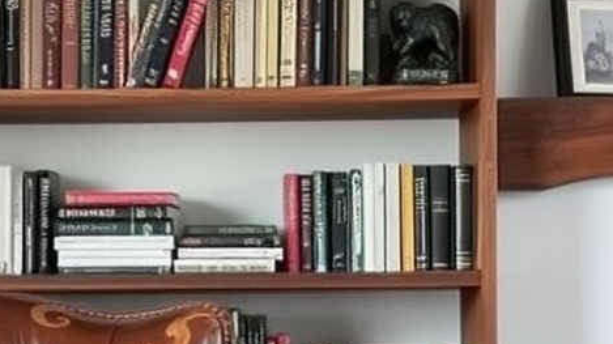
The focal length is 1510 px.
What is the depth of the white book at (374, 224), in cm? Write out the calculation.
Endpoints: (373, 163), (373, 273)
Real size ≈ 18.1 cm
Apparent size = 273 - 163 = 110 px
Distance = focal length × real size / apparent size = 1510 × 18.1 / 110 = 248.5 cm
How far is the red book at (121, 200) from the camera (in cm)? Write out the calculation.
Endpoints: (62, 198), (179, 199)
Real size ≈ 19.5 cm
Apparent size = √((179 - 62)² + (199 - 198)²) = 117 px
Distance = focal length × real size / apparent size = 1510 × 19.5 / 117 = 251.7 cm
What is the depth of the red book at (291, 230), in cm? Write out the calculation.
Endpoints: (292, 173), (293, 274)
Real size ≈ 16.9 cm
Apparent size = √((293 - 292)² + (274 - 173)²) = 101 px
Distance = focal length × real size / apparent size = 1510 × 16.9 / 101 = 252.7 cm
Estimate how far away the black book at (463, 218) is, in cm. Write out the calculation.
Endpoints: (463, 165), (463, 271)
Real size ≈ 17.3 cm
Apparent size = 271 - 165 = 106 px
Distance = focal length × real size / apparent size = 1510 × 17.3 / 106 = 246.4 cm
